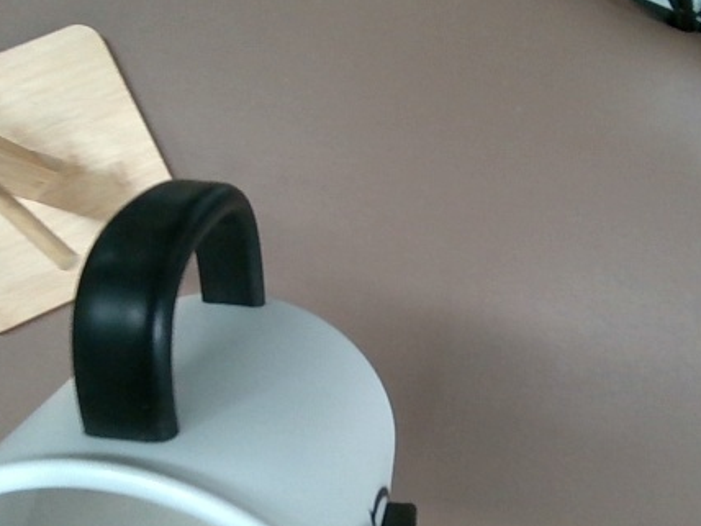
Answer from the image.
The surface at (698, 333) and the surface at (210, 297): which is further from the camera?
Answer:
The surface at (698, 333)
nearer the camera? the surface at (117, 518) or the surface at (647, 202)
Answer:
The surface at (117, 518)
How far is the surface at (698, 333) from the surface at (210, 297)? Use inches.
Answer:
18.9 inches
